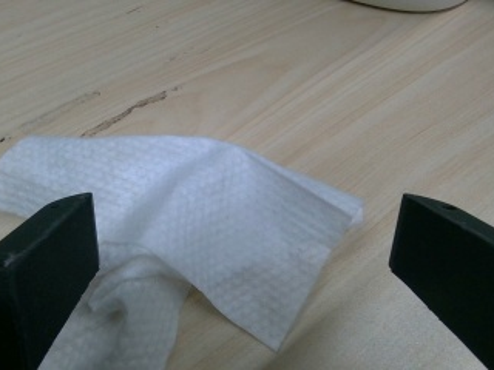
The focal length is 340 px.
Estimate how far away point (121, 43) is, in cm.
20.9
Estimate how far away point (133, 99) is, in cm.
18.5
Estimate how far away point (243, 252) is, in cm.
13.2
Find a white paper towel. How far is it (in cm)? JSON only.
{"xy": [218, 222], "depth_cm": 13.3}
